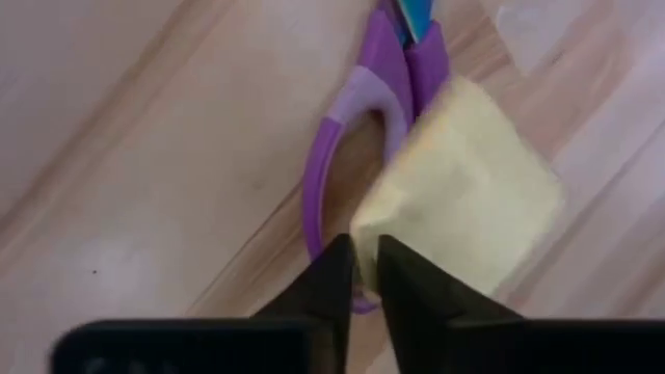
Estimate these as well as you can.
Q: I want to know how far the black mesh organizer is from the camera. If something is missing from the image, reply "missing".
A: missing
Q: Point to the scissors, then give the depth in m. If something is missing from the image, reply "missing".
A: [343, 135], 0.108 metres
